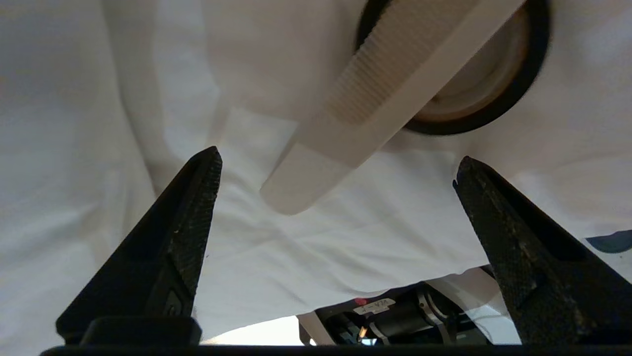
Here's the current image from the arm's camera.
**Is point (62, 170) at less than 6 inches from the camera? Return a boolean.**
true

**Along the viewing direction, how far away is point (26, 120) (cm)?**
9.5 centimeters

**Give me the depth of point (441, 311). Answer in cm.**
66.5 centimeters

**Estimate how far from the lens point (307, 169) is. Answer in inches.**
5.9 inches

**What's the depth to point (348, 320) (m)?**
0.773 meters

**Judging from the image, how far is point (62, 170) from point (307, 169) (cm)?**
9.2 centimeters

